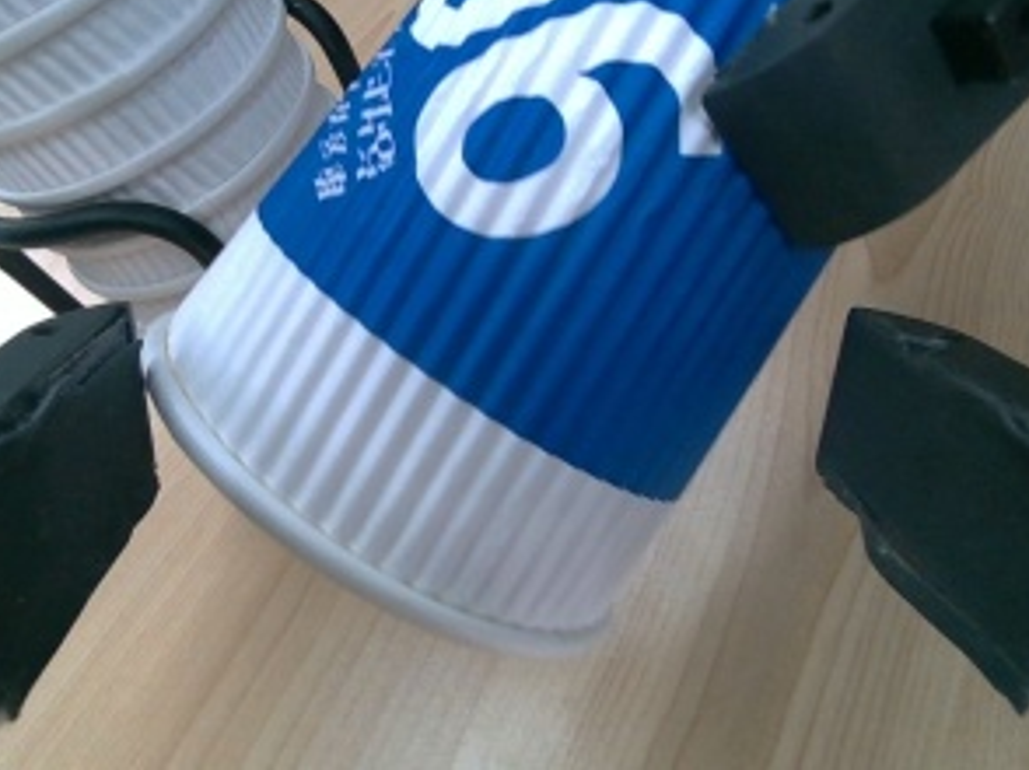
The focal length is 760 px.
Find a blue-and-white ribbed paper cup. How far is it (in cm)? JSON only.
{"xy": [460, 348], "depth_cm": 6.9}
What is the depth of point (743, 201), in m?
0.069
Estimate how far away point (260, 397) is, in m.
0.074
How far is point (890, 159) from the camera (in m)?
0.063
